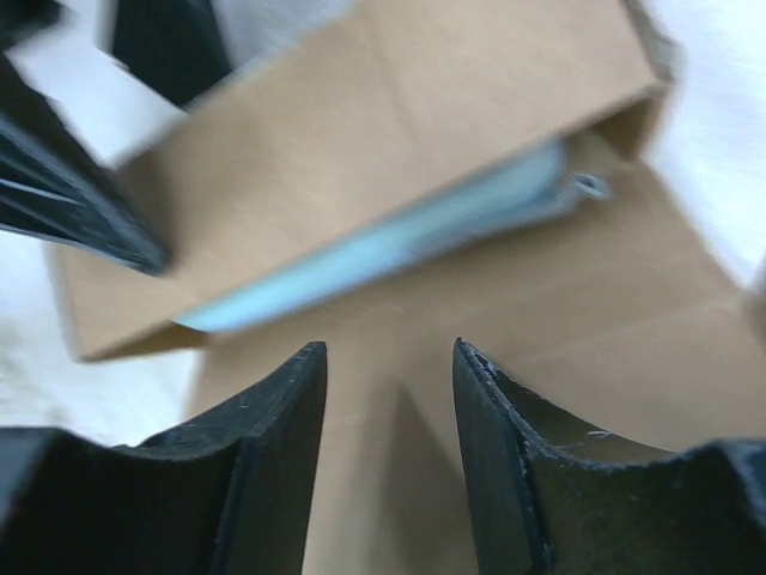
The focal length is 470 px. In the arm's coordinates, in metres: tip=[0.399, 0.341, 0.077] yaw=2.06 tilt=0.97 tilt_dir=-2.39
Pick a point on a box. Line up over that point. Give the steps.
Box: pixel (605, 306)
Going straight down, the gripper lands at: (439, 341)
Gap right in the image ≈ 0.067 m
Gap up in the image ≈ 0.015 m
Image right, in the arm's axes = (cos(yaw), sin(yaw)) = (cos(2.06), sin(2.06)) = (-0.470, 0.883)
Image up, in the arm's axes = (-sin(yaw), cos(yaw)) = (-0.883, -0.470)
Move = gap right × image right + gap up × image up = 0.067 × (-0.470, 0.883) + 0.015 × (-0.883, -0.470) = (-0.045, 0.052) m
Goal = tip + move = (0.399, 0.341) + (-0.045, 0.052) = (0.354, 0.393) m
Distance to move = √((-0.045)² + 0.052²) = 0.069 m
Lined up before the move (within 0.02 m)? 0.069 ≥ 0.02, so no
